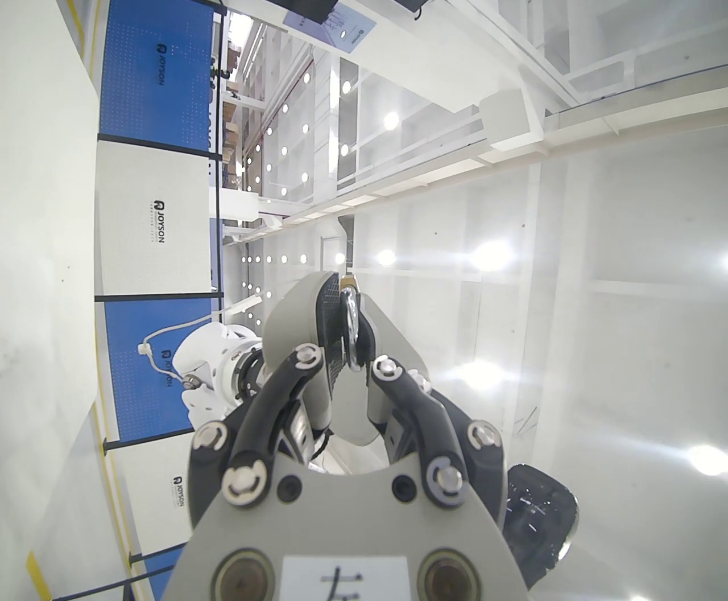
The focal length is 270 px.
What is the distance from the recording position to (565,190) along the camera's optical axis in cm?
435.1

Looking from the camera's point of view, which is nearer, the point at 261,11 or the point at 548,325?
the point at 261,11

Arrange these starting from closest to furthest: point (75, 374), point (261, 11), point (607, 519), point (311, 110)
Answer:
point (75, 374), point (261, 11), point (607, 519), point (311, 110)

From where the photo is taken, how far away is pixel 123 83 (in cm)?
217.1

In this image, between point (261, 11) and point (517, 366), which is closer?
point (261, 11)

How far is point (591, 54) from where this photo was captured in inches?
137.80

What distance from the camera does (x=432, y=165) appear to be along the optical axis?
5497 mm

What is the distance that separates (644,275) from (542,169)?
2377 millimetres

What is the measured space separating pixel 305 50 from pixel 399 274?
7.765 metres

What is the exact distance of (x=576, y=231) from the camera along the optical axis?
4265 mm

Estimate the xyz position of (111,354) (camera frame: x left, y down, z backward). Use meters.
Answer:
(2.401, 0.538, -2.580)

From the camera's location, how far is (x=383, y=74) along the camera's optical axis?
3487 millimetres

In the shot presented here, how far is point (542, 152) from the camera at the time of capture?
14.486 ft

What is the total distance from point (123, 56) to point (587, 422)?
747.2 cm

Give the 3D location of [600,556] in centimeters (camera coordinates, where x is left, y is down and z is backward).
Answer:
(-414.6, 430.9, -397.6)

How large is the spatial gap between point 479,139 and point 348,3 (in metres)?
3.532

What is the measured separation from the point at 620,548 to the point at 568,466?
4.542 ft

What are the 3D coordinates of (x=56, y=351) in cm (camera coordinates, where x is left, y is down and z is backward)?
(40.2, 6.9, -33.9)

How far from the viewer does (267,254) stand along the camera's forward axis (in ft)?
38.762

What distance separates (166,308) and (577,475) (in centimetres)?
665.0

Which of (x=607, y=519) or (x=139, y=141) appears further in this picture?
(x=607, y=519)

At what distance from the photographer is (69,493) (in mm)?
1724

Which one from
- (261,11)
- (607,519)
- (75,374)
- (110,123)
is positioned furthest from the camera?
(607,519)
